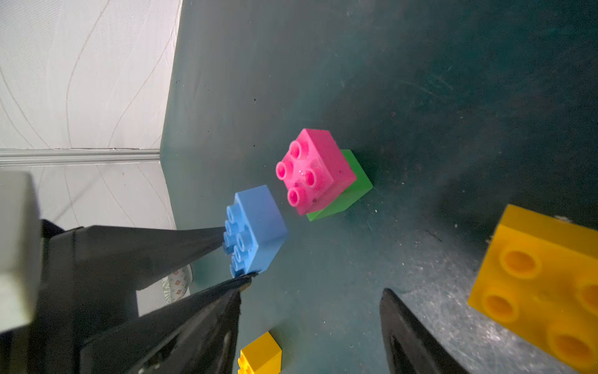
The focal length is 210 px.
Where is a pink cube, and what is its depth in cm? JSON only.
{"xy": [314, 170], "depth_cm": 10.2}
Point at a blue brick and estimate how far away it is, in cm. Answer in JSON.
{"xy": [256, 234], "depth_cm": 12.0}
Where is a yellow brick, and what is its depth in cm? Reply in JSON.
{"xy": [534, 290], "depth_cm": 6.5}
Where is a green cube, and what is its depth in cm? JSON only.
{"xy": [362, 186], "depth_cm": 13.7}
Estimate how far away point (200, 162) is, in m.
0.425
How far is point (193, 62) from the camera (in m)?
0.410
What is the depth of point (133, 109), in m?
0.596
